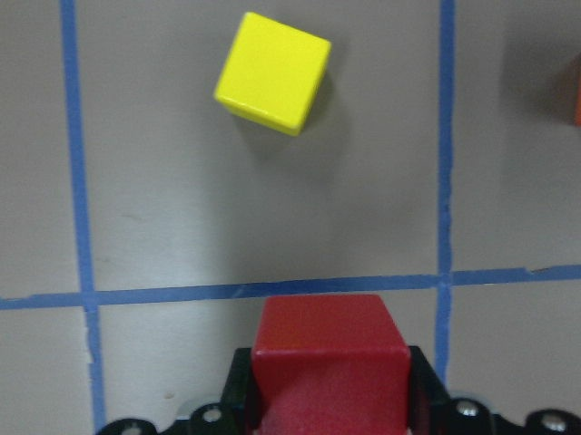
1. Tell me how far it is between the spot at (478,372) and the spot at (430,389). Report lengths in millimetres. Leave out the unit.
196
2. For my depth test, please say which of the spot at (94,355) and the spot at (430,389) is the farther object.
spot at (94,355)
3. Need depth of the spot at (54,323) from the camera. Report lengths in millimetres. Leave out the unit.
293
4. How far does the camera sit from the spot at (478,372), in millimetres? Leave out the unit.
289
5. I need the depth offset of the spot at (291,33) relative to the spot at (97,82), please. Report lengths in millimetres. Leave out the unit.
-53
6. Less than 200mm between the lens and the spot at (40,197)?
No
